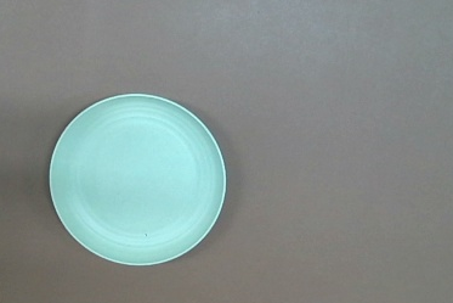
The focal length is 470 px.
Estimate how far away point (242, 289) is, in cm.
65.1
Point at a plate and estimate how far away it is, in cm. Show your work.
Pixel: (139, 173)
Opposite edges: (50, 179), (225, 179)
Size in pixels = 225 - 50 = 175 px
Physical size ~ 22.2 cm
Distance = focal length * physical size / size in pixels = 470 * 22.2 / 175 = 59.6 cm
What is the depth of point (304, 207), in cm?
62.4
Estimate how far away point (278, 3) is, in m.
0.57
